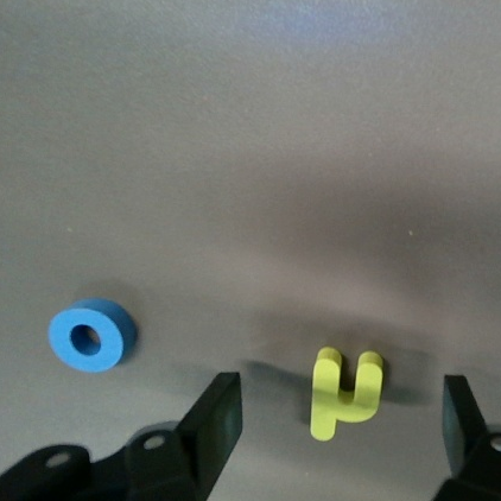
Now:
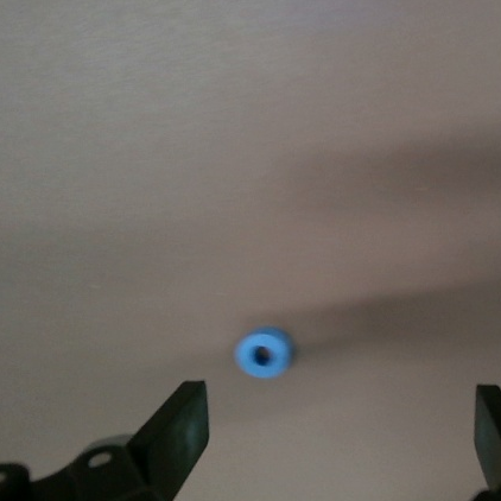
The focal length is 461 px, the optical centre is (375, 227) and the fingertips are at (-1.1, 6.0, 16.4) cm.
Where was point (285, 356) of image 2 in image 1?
[118, 348]
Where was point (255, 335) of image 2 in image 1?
[87, 310]
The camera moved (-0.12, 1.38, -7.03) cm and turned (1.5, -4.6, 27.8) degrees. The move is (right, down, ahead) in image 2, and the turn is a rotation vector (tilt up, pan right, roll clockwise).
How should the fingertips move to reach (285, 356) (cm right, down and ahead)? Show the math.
In image 1: (118, 348)
Lens distortion: small
Corrected for the turn = (118, 348) rotated by (-1.5, 4.6, -27.8) degrees = (246, 451)
Parallax in y = 451 - 356 = 95 px
Pixels from centre = 451 - 227 = 224 px
Depth = (focal length * move down - pixels from centre * move ahead) / parallax = (461 * 1.38 - 224 * (-7.03)) / 95 = (636.18 - (-1574.72)) / 95 = 2210.9 / 95 = 23.3 cm
Right of the camera = (x - centre x) * depth / focal length = (285 - 375) * 23.3 / 461 = -4.5 cm
Down from the camera = (y - centre y) * depth / focal length = (356 - 227) * 23.3 / 461 = 6.5 cm
Offset = (right, down, depth) - fingertips = (-4.5, 6.5, 23.3) - (-1.1, 6.0, 16.4) = (-3.4, 0.5, 6.9) cm
If I closed now, would that point be between the fingertips? no
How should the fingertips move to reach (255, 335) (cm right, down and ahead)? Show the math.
In image 1: (87, 310)
Lens distortion: small
Corrected for the turn = (87, 310) rotated by (-1.5, 4.6, -27.8) degrees = (204, 431)
Parallax in y = 431 - 335 = 96 px
Pixels from centre = 431 - 227 = 204 px
Depth = (focal length * move down - pixels from centre * move ahead) / parallax = (461 * 1.38 - 204 * (-7.03)) / 96 = (636.18 - (-1434.12)) / 96 = 2070.3 / 96 = 21.6 cm
Right of the camera = (x - centre x) * depth / focal length = (255 - 375) * 21.6 / 461 = -5.6 cm
Down from the camera = (y - centre y) * depth / focal length = (335 - 227) * 21.6 / 461 = 5.1 cm
Offset = (right, down, depth) - fingertips = (-5.6, 5.1, 21.6) - (-1.1, 6.0, 16.4) = (-4.5, -0.9, 5.2) cm
If I closed now, would that point be between the fingertips? no
